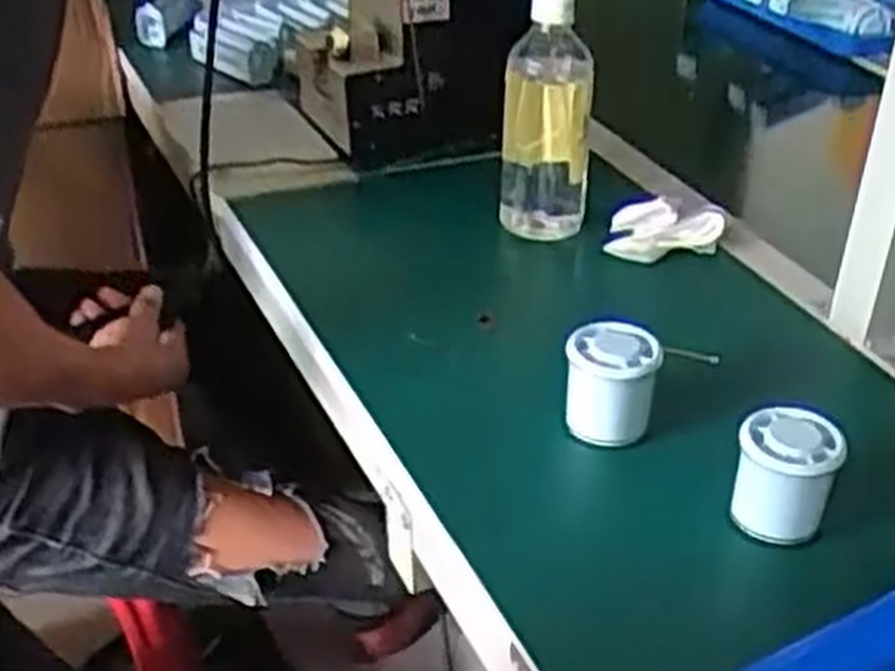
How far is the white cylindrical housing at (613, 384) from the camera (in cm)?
69.3
